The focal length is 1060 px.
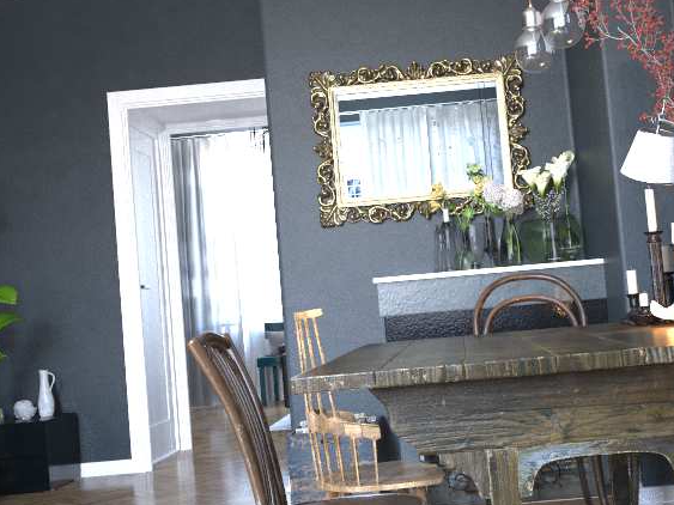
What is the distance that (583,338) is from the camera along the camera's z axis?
250 cm

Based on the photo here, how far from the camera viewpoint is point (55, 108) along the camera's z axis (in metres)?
6.61

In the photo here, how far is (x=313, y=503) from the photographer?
2494mm

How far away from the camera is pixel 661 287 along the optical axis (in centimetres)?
314

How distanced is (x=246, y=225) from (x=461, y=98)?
6.09 metres

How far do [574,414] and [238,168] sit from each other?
924cm

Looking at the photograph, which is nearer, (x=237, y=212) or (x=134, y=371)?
(x=134, y=371)

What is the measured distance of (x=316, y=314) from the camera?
290 cm

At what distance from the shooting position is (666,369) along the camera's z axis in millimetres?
2020

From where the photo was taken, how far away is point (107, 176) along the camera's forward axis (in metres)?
6.56

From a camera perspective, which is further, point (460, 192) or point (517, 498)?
point (460, 192)

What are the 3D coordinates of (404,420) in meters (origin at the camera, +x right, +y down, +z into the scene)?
(0.13, 0.33, 2.07)

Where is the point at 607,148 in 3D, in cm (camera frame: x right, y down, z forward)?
(106, -41, 409)

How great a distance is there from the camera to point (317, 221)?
17.2ft

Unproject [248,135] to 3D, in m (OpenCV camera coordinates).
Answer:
(-0.91, -1.21, 11.09)

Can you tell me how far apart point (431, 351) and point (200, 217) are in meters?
8.78

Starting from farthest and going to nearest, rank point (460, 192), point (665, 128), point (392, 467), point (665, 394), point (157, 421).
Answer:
point (157, 421)
point (460, 192)
point (665, 128)
point (392, 467)
point (665, 394)

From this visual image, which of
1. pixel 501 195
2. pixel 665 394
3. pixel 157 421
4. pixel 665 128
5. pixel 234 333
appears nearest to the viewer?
pixel 665 394

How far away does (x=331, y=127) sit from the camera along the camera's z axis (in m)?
5.23

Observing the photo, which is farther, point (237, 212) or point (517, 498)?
point (237, 212)

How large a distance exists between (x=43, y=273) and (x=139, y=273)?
22.6 inches

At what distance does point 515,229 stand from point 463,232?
0.25 metres

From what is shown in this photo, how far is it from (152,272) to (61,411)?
1.10m
